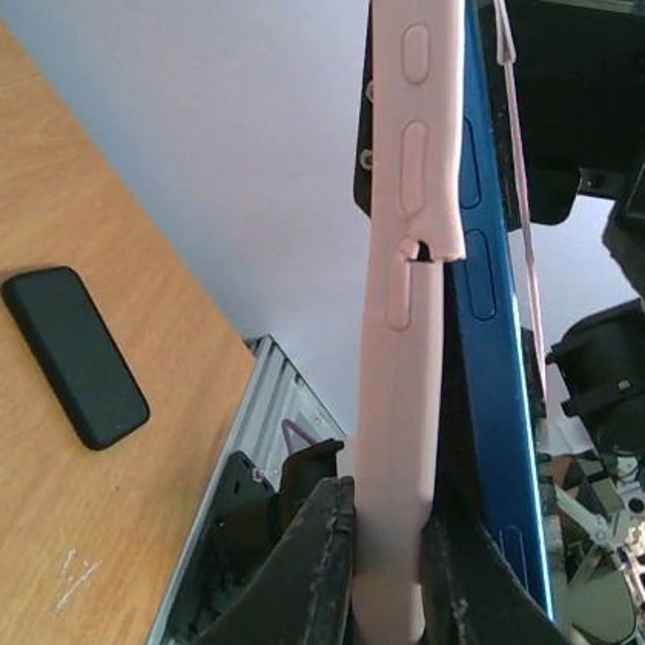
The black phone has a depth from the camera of 47 centimeters.
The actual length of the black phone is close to 15 centimeters.
